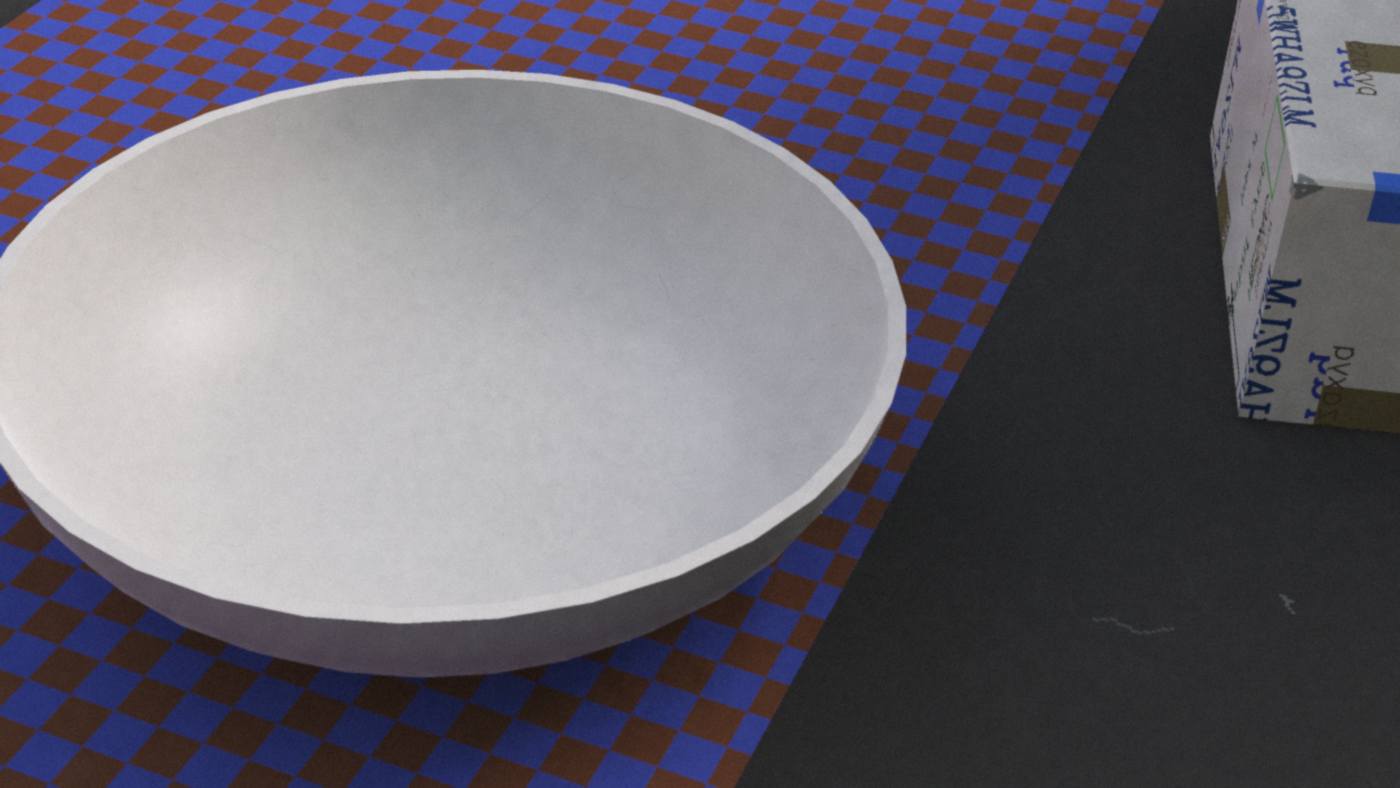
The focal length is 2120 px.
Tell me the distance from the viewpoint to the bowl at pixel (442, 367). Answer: 40.3 cm.
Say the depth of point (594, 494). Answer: 37.5 cm.
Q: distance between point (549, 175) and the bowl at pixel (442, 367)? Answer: 4.6 cm.
